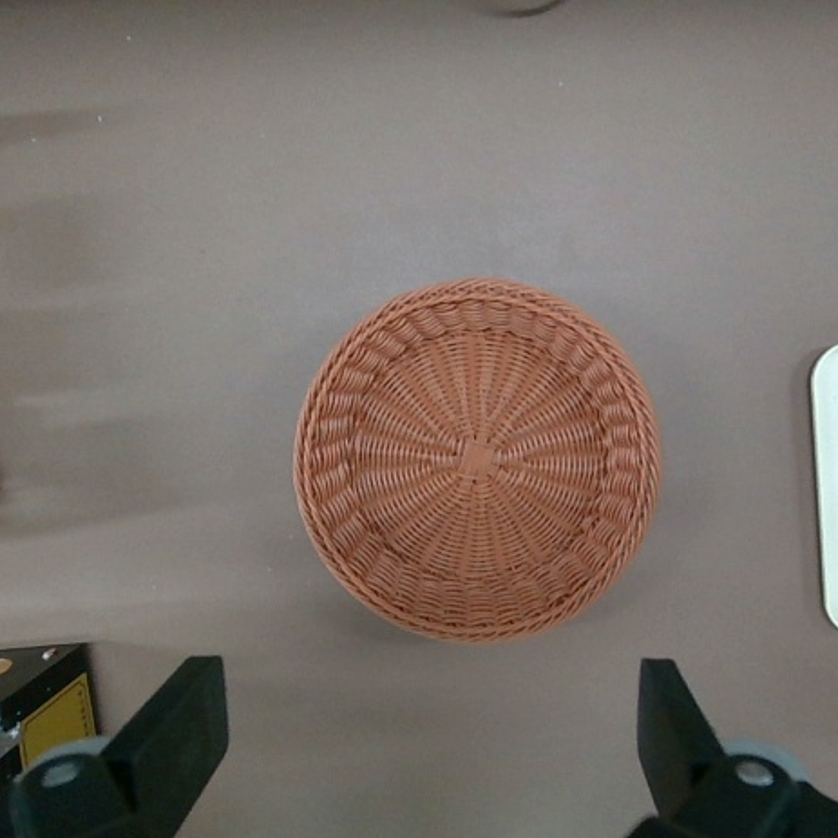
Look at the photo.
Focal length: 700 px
Would you mind estimating how wide the basket is? (in centimetres) No need to be exact.
29 cm
distance camera the basket
(in centimetres) No need to be exact.
60 cm
